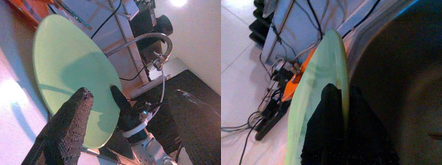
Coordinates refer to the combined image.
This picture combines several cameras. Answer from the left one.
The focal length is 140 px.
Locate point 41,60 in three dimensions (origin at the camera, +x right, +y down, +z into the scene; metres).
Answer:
(-0.089, -0.028, 0.178)

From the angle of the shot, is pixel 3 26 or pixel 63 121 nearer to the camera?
pixel 63 121

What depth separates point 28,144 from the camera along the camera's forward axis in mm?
135

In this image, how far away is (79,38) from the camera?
291 mm

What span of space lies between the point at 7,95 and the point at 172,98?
14.8cm

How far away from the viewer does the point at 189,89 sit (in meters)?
0.726

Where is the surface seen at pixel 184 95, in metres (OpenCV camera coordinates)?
(0.046, 0.008, 0.089)

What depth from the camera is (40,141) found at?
0.058m

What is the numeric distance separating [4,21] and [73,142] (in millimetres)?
206

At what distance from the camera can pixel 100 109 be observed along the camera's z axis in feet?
0.891

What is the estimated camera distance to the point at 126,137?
327mm

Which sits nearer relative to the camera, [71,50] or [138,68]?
[71,50]

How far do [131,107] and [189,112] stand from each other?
26.2 cm

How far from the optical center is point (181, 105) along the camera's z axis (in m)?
0.088

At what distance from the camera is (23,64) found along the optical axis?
0.177m

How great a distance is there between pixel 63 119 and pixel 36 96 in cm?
12.3

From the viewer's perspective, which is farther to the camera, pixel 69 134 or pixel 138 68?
pixel 138 68
